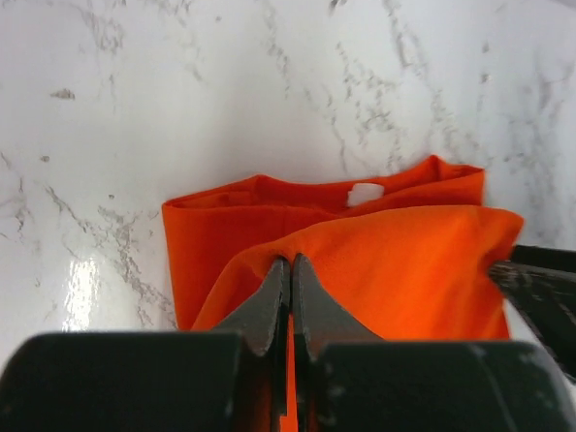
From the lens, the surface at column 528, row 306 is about 0.240 metres away.
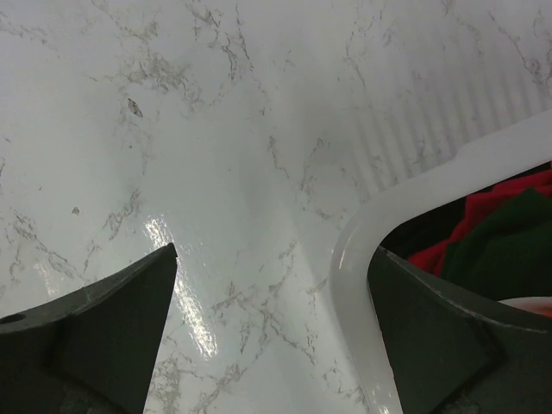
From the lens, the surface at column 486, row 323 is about 0.068 metres away.
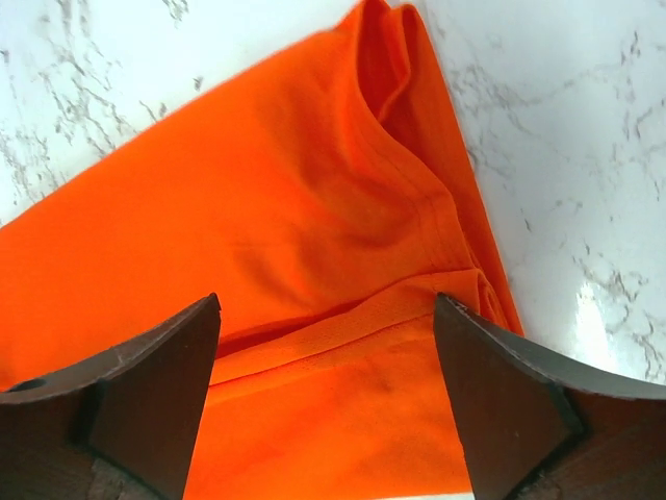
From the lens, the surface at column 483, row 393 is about 0.104 metres away.
